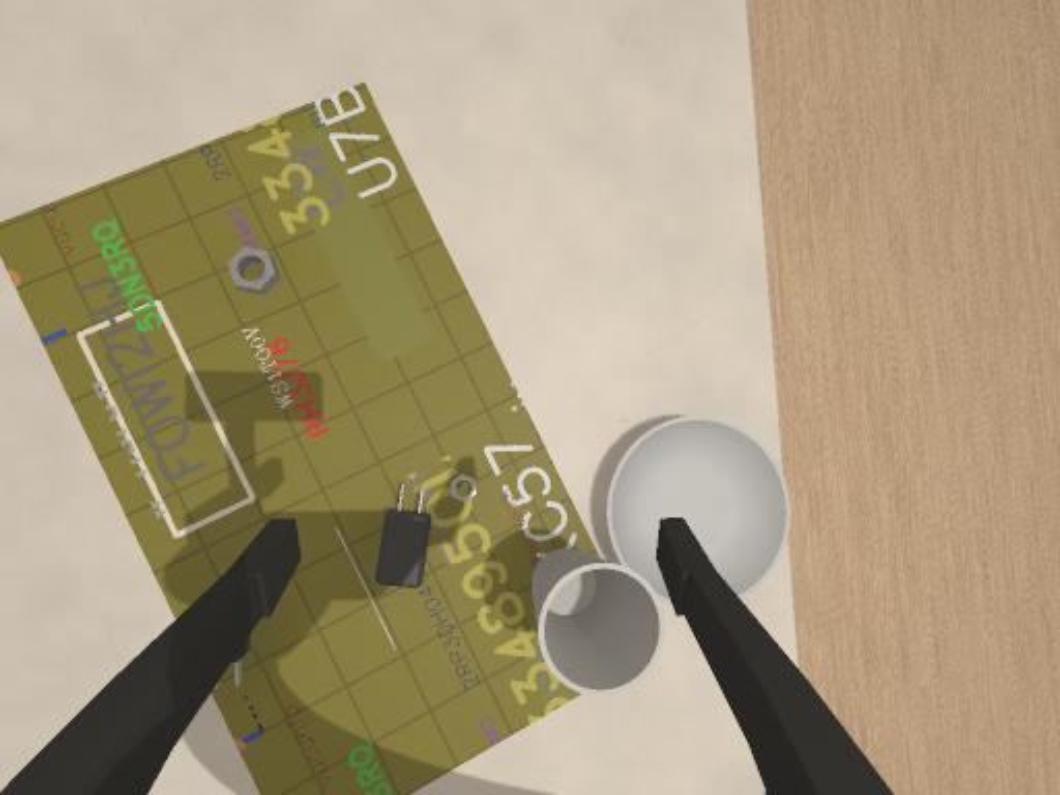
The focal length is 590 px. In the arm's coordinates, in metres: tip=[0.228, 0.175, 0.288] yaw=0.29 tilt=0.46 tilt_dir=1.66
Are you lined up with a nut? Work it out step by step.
Nut: pixel (456, 493)
Where the gripper would land: (465, 486)
Offset right in the picture ~ -0.006 m
Offset up in the picture ~ -0.003 m
Picture right, in the arm's axes = (cos(yaw), sin(yaw)) = (cos(0.29), sin(0.29)) = (0.958, 0.286)
Picture up, in the arm's axes = (-sin(yaw), cos(yaw)) = (-0.286, 0.958)
Move = offset right * picture right + offset up * picture up = -0.006 * (0.958, 0.286) + (-0.003) * (-0.286, 0.958) = (-0.005, -0.005) m
Target = tip + move = (0.228, 0.175) + (-0.005, -0.005) = (0.223, 0.170) m
Length of the move = sqrt((-0.005)**2 + (-0.005)**2) = 0.007 m
Lined up (within 0.02 m)? 0.007 < 0.02, so yes
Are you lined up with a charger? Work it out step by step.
Charger: pixel (404, 547)
Where the gripper would land: (465, 486)
Offset right in the picture ~ -0.038 m
Offset up in the picture ~ -0.036 m
Picture right, in the arm's axes = (cos(yaw), sin(yaw)) = (cos(0.29), sin(0.29)) = (0.958, 0.286)
Picture up, in the arm's axes = (-sin(yaw), cos(yaw)) = (-0.286, 0.958)
Move = offset right * picture right + offset up * picture up = -0.038 * (0.958, 0.286) + (-0.036) * (-0.286, 0.958) = (-0.026, -0.045) m
Target = tip + move = (0.228, 0.175) + (-0.026, -0.045) = (0.202, 0.130) m
Length of the move = sqrt((-0.026)**2 + (-0.045)**2) = 0.052 m
Lined up (within 0.02 m)? 0.052 >= 0.02, so no
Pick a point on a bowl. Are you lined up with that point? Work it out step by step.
Bowl: pixel (702, 491)
Where the gripper would land: (465, 486)
Offset right in the picture ~ 0.165 m
Offset up in the picture ~ -0.004 m
Picture right, in the arm's axes = (cos(yaw), sin(yaw)) = (cos(0.29), sin(0.29)) = (0.958, 0.286)
Picture up, in the arm's axes = (-sin(yaw), cos(yaw)) = (-0.286, 0.958)
Move = offset right * picture right + offset up * picture up = 0.165 * (0.958, 0.286) + (-0.004) * (-0.286, 0.958) = (0.159, 0.043) m
Target = tip + move = (0.228, 0.175) + (0.159, 0.043) = (0.387, 0.218) m
Length of the move = sqrt(0.159**2 + 0.043**2) = 0.165 m
Lined up (within 0.02 m)? 0.165 >= 0.02, so no
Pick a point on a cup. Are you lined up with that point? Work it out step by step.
Cup: pixel (595, 622)
Where the gripper would land: (465, 486)
Offset right in the picture ~ 0.081 m
Offset up in the picture ~ -0.083 m
Picture right, in the arm's axes = (cos(yaw), sin(yaw)) = (cos(0.29), sin(0.29)) = (0.958, 0.286)
Picture up, in the arm's axes = (-sin(yaw), cos(yaw)) = (-0.286, 0.958)
Move = offset right * picture right + offset up * picture up = 0.081 * (0.958, 0.286) + (-0.083) * (-0.286, 0.958) = (0.101, -0.056) m
Target = tip + move = (0.228, 0.175) + (0.101, -0.056) = (0.329, 0.119) m
Length of the move = sqrt(0.101**2 + (-0.056)**2) = 0.115 m
Lined up (within 0.02 m)? 0.115 >= 0.02, so no
